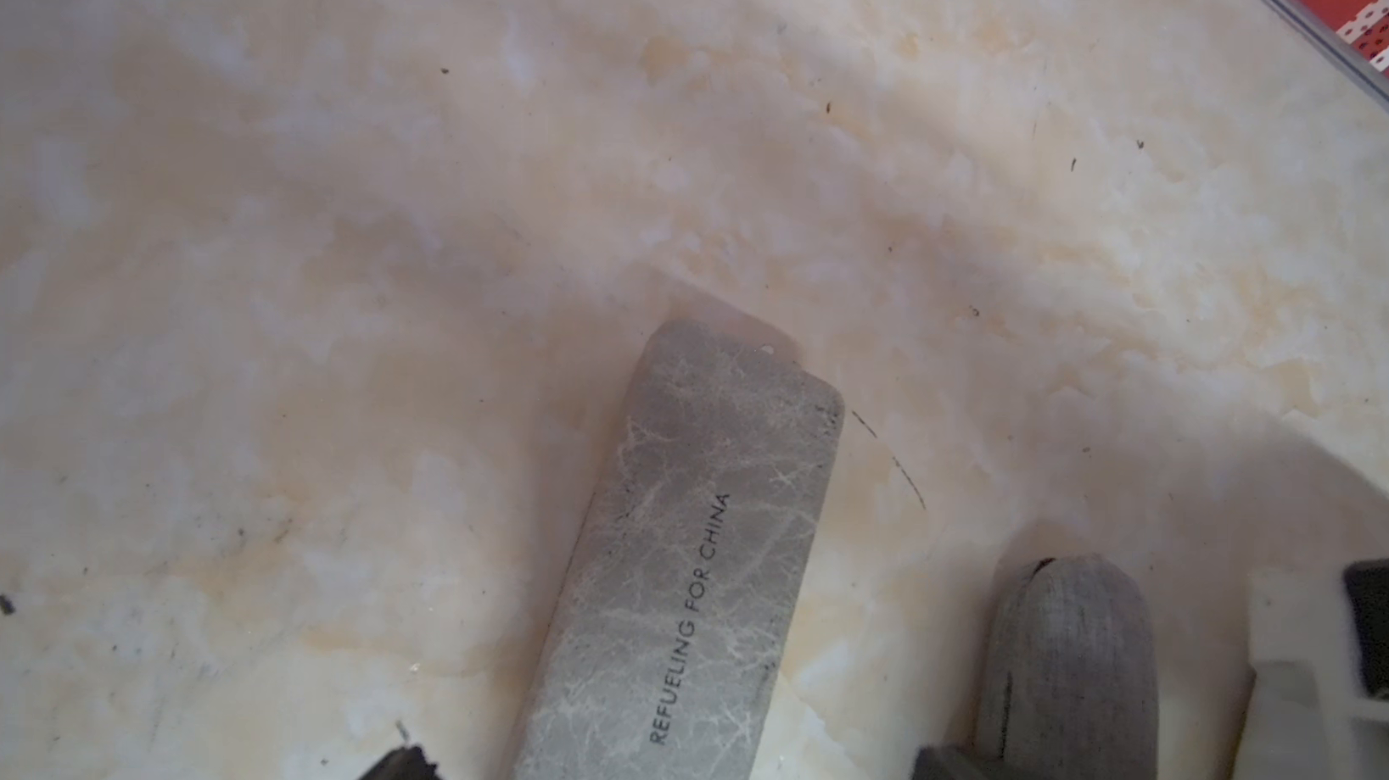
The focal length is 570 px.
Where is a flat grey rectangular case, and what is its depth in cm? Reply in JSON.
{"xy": [670, 625], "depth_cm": 15.7}
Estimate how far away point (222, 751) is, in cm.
15.4
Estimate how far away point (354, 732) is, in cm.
16.3
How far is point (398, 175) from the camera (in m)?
0.181
